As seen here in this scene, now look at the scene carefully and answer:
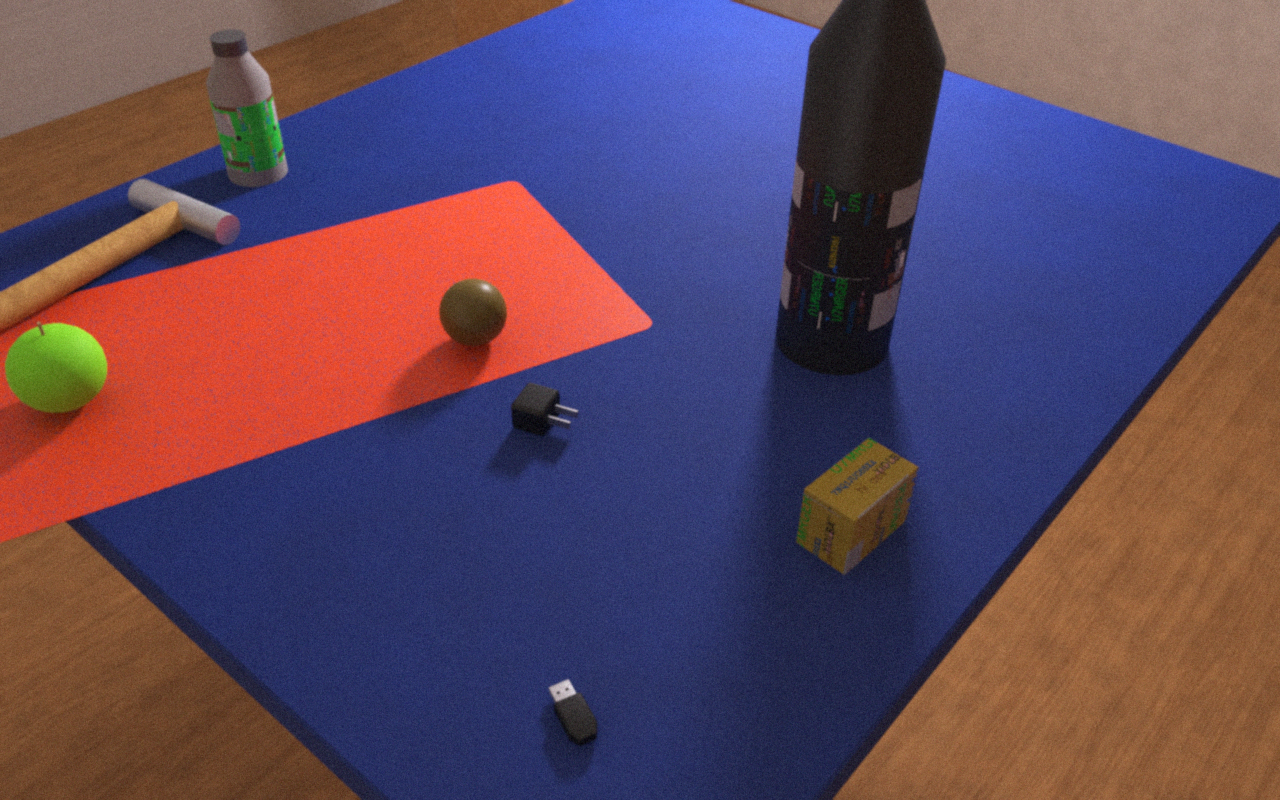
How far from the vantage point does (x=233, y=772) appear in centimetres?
163.8

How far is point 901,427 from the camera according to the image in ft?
2.641

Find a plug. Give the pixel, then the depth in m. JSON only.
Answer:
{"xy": [573, 714], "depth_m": 0.607}

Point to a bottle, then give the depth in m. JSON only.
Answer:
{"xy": [244, 113], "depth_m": 1.001}

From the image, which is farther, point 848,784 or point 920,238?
point 848,784

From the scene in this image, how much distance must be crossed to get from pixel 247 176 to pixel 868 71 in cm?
60.8

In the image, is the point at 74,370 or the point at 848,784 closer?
the point at 74,370

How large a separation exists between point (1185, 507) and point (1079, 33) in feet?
5.521

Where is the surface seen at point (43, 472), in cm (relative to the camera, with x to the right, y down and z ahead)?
(-39.9, 4.8, 75.6)

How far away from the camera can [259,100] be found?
3.290ft

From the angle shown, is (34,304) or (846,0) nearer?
(846,0)

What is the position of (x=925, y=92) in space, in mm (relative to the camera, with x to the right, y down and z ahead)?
(180, -194, 712)

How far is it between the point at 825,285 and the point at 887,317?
6.1 centimetres

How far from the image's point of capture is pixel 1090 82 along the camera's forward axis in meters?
3.244

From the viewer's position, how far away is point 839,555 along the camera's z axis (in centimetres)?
69.2

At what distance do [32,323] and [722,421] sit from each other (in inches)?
21.38

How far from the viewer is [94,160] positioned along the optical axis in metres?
3.003

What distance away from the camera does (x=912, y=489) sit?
2.343 ft

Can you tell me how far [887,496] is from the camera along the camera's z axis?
2.253 feet
